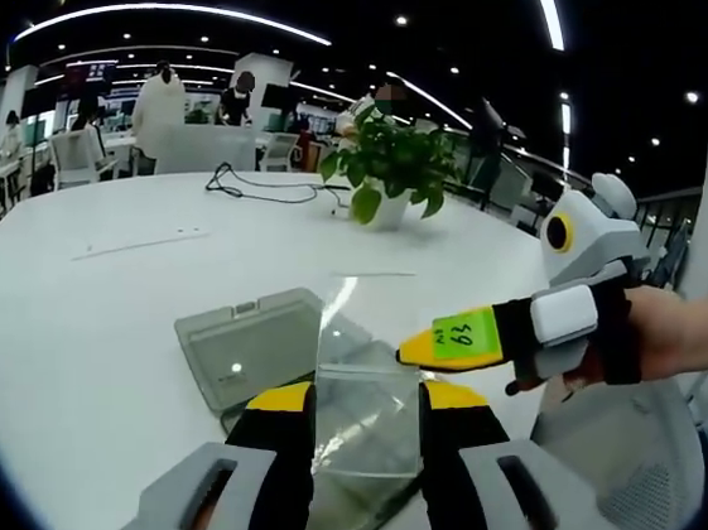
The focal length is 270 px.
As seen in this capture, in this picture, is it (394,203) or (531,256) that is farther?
(531,256)

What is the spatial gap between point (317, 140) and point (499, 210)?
12.382 feet

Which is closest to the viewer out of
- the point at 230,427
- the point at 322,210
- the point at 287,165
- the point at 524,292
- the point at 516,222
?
the point at 230,427

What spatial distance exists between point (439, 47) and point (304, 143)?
274.8 centimetres

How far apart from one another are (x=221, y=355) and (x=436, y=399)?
0.186 m

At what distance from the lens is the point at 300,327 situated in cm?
26.3

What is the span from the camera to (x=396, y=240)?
644mm

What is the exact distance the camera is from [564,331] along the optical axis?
86 mm

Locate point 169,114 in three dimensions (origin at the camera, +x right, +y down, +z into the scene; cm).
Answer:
(-144.7, -116.8, 144.8)

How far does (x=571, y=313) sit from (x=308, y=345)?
0.705 ft

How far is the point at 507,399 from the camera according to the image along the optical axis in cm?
24.7

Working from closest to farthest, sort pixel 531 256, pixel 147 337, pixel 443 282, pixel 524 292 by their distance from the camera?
pixel 147 337 → pixel 443 282 → pixel 524 292 → pixel 531 256

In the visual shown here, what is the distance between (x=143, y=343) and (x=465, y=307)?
46.5 centimetres

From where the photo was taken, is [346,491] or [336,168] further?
[336,168]

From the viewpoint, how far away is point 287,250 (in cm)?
46.0

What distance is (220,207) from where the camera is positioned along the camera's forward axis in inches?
22.74

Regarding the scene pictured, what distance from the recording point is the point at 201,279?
12.79 inches

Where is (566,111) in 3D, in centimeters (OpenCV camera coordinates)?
(343.3, -254.1, 275.0)

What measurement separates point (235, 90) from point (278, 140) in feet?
4.679

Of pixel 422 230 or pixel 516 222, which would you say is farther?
pixel 516 222

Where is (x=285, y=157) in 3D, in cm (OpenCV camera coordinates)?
(-77.2, -120.9, 275.3)

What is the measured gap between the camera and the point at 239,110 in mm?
3031

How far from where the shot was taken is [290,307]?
0.944ft
